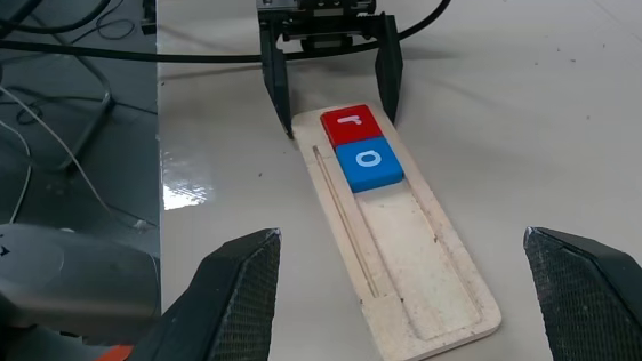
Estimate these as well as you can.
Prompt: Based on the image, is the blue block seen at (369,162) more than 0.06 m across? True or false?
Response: false

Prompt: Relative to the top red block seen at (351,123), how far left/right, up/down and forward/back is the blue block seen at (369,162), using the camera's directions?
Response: 0.011 m to the right / 0.026 m down / 0.020 m back

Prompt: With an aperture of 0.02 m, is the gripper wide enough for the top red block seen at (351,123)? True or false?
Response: false

